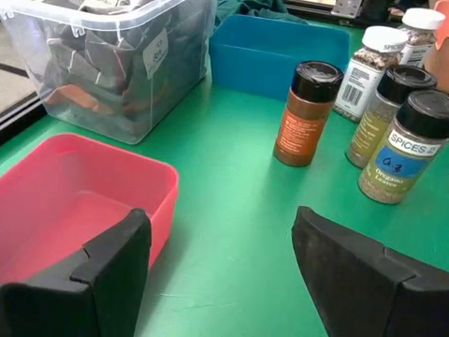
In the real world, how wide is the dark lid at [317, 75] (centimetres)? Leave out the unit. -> 4.2
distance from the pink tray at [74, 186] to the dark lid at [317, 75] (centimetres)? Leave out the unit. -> 25.4
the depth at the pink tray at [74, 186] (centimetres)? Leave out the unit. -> 29.8
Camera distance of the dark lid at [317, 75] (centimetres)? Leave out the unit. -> 27.6
